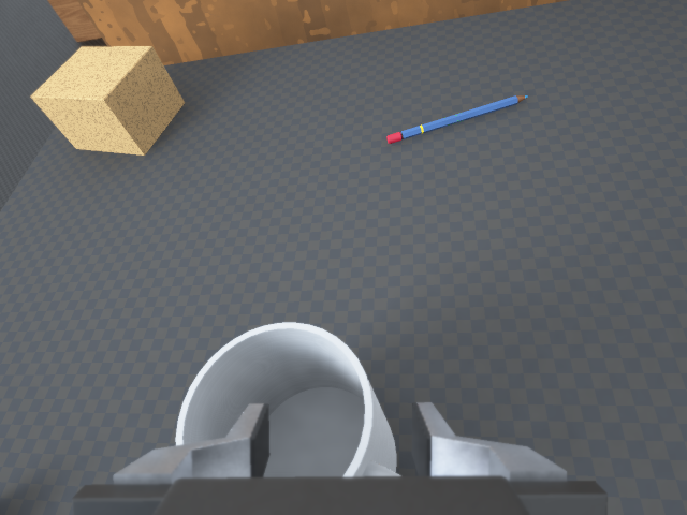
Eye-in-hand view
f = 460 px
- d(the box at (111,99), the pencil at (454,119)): 29.1 cm
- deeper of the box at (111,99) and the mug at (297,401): The box
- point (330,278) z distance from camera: 31.5 cm
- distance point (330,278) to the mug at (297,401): 8.6 cm
